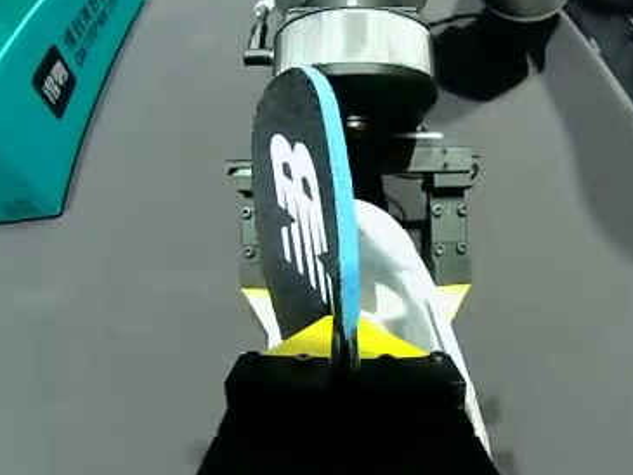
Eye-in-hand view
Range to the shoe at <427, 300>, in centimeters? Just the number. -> 14.3
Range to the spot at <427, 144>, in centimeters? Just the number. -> 17.1
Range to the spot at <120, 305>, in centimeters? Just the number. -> 25.2
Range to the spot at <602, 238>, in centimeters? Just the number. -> 23.2
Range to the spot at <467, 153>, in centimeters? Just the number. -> 17.0
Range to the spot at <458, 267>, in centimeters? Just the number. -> 17.9
